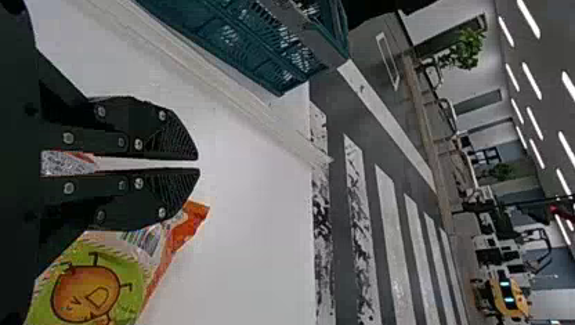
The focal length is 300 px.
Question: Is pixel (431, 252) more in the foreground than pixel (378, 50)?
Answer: Yes

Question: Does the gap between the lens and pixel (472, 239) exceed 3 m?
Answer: Yes

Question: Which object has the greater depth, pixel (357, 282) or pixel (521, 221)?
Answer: pixel (521, 221)

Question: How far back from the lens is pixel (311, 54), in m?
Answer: 0.49

